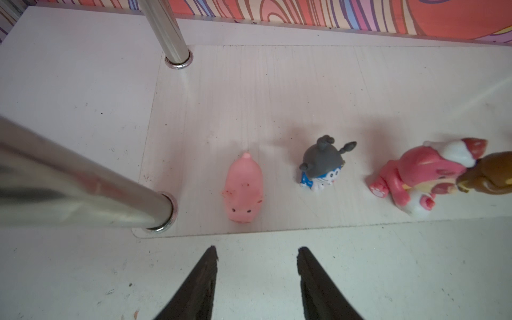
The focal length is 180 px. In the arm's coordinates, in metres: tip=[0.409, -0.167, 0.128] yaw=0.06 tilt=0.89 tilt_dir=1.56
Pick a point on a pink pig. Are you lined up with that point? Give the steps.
Pink pig: pixel (244, 188)
Spot straight below the gripper: (248, 249)
Offset right in the picture ~ -0.007 m
Offset up in the picture ~ 0.041 m
Picture right, in the arm's axes = (cos(yaw), sin(yaw)) = (cos(0.06), sin(0.06)) = (0.998, 0.060)
Picture up, in the arm's axes = (-sin(yaw), cos(yaw)) = (-0.060, 0.998)
Move = offset right * picture right + offset up * picture up = -0.007 * (0.998, 0.060) + 0.041 * (-0.060, 0.998) = (-0.009, 0.040) m
Goal = tip + move = (0.409, -0.167) + (-0.009, 0.040) = (0.400, -0.127) m
Distance to move = sqrt((-0.009)**2 + 0.040**2) = 0.041 m
Lined up (within 0.02 m)? 0.041 >= 0.02, so no
